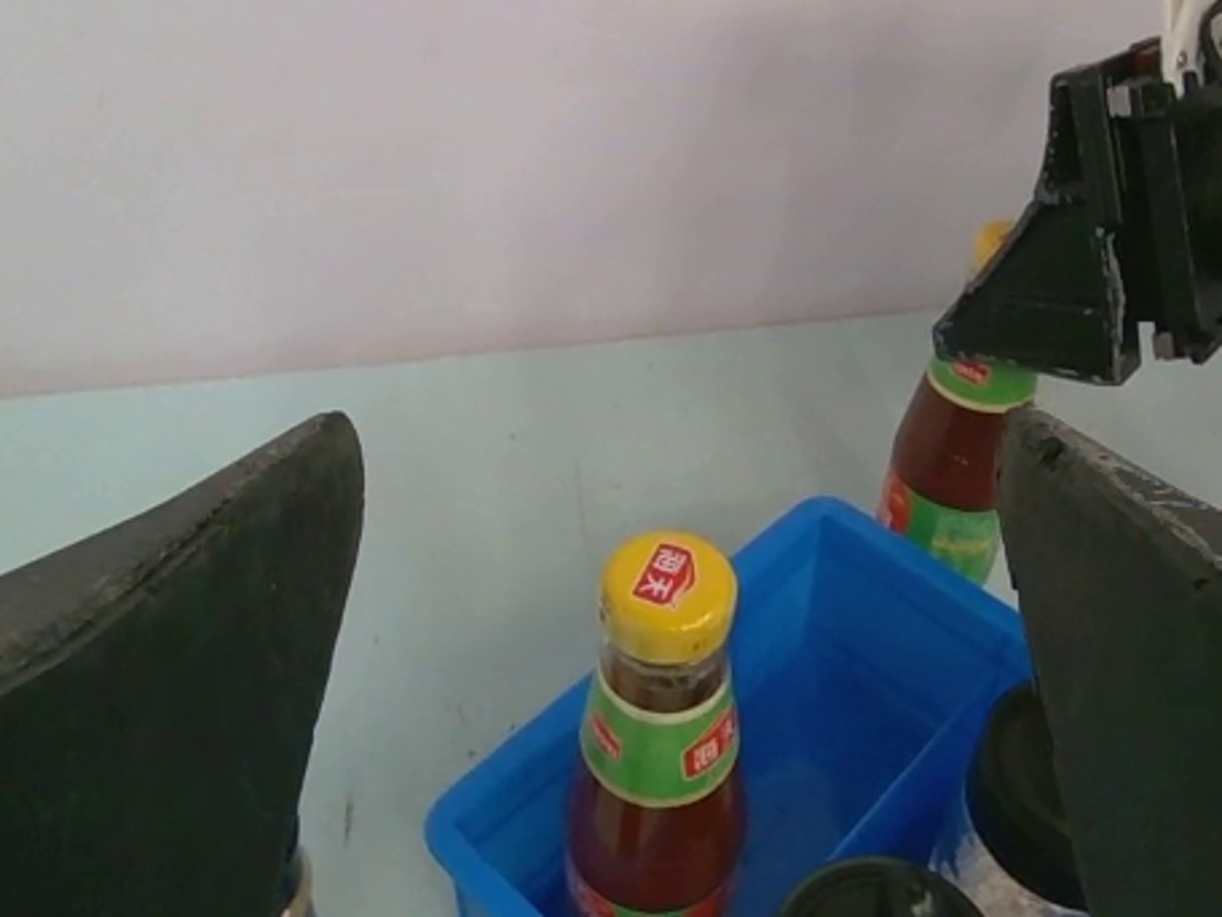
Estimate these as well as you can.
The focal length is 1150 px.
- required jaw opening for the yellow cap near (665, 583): 0.032 meters
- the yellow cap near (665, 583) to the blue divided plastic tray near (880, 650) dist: 0.213 meters
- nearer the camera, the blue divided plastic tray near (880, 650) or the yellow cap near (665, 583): the yellow cap
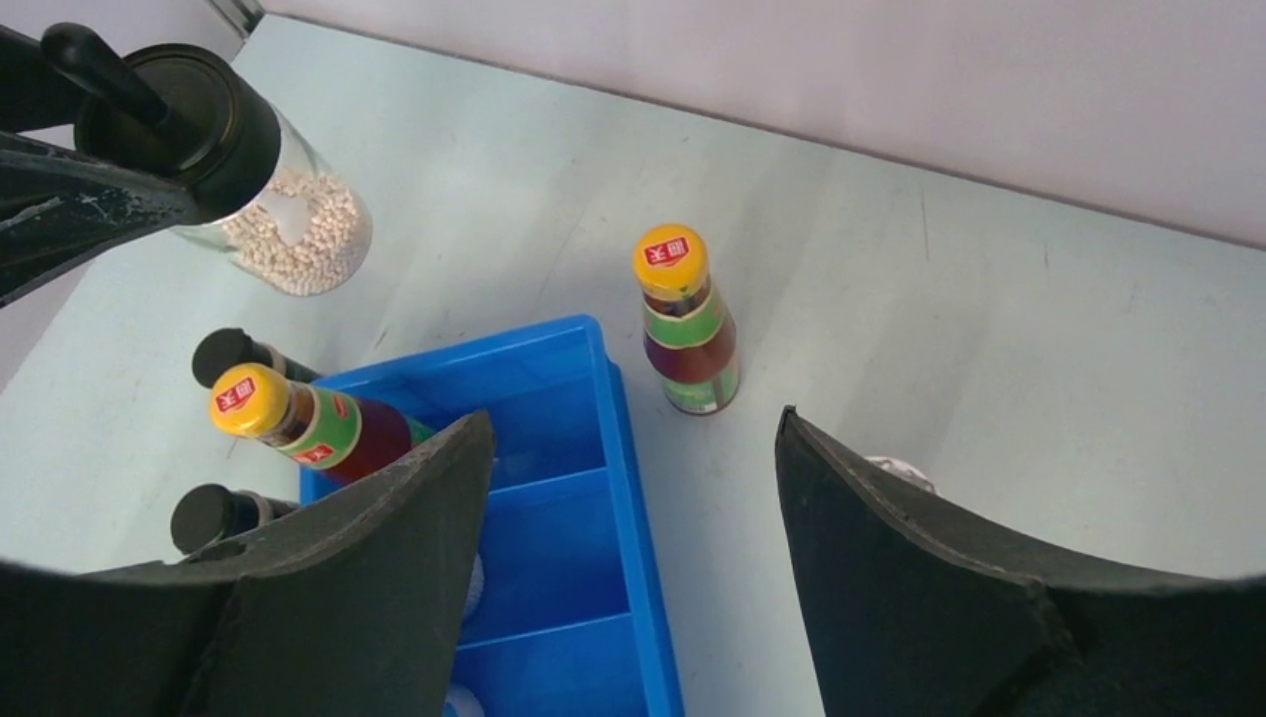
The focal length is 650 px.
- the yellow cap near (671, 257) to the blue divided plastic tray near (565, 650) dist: 0.267 meters
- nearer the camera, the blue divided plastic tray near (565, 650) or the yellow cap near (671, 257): the yellow cap
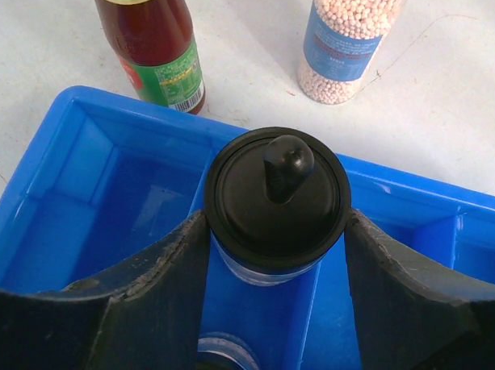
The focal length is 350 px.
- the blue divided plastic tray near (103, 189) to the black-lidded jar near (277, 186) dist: 0.195 meters
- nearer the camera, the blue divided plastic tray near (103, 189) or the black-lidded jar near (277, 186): the black-lidded jar
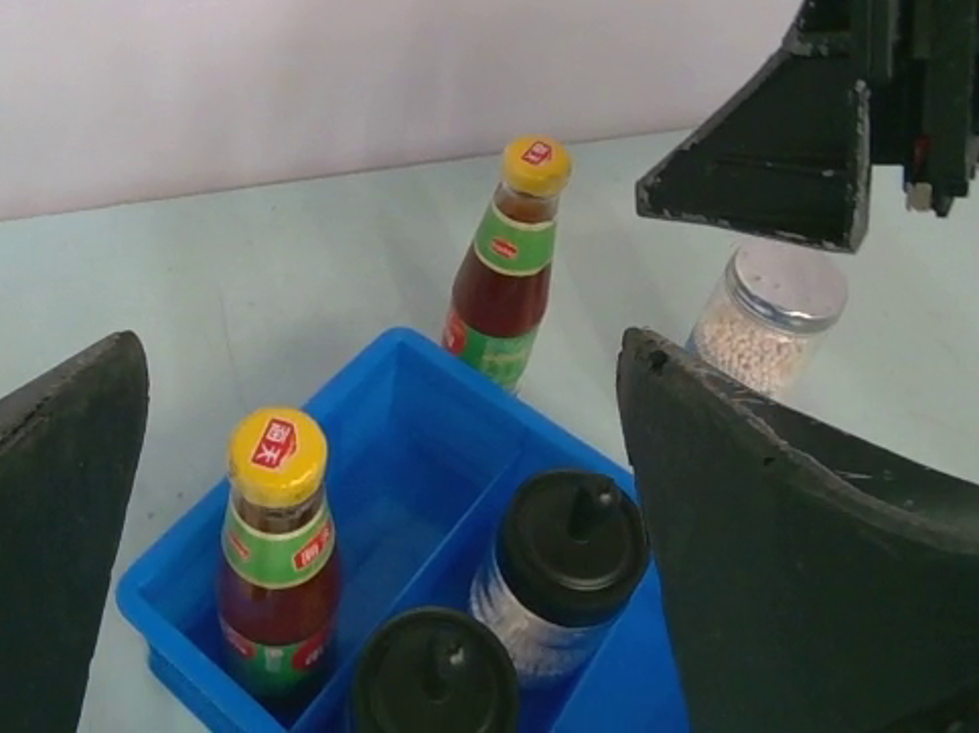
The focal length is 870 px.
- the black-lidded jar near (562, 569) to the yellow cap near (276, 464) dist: 0.140 meters
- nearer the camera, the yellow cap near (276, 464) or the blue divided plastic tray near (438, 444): the yellow cap
